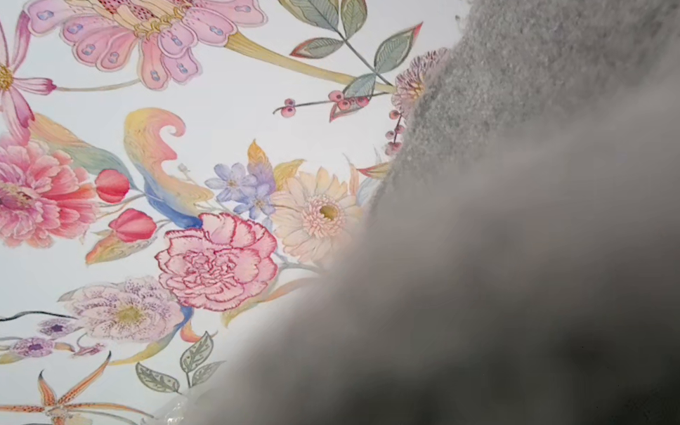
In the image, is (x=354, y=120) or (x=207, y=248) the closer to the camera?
(x=354, y=120)

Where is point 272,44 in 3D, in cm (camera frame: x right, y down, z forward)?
(-5.2, -13.3, 41.7)

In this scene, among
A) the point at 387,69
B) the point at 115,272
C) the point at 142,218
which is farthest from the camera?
the point at 115,272

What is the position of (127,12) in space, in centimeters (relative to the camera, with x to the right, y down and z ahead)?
(-15.0, -13.9, 38.7)

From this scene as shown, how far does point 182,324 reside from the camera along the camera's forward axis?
25.65 inches

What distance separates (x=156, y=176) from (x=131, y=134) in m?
0.047

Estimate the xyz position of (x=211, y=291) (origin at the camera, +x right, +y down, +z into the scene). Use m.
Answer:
(-0.146, 0.088, 0.620)

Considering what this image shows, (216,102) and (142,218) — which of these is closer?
(216,102)

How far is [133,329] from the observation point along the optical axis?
63.8cm

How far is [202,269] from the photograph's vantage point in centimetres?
59.0

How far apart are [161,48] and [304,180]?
177 millimetres

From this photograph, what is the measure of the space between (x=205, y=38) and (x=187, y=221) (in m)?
0.196

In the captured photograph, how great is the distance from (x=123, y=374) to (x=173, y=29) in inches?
18.24

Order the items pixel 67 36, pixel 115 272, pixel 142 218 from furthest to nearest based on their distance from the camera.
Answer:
pixel 115 272 > pixel 142 218 > pixel 67 36

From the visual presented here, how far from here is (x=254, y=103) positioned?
454 mm

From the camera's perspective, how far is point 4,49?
0.395 metres

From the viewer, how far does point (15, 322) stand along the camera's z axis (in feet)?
1.939

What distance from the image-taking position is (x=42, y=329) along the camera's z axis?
0.610m

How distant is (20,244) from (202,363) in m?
0.278

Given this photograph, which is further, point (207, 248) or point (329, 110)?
point (207, 248)

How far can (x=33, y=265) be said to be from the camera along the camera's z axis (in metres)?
0.542

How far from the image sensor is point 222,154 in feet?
1.596

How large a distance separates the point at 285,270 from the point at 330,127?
0.204m
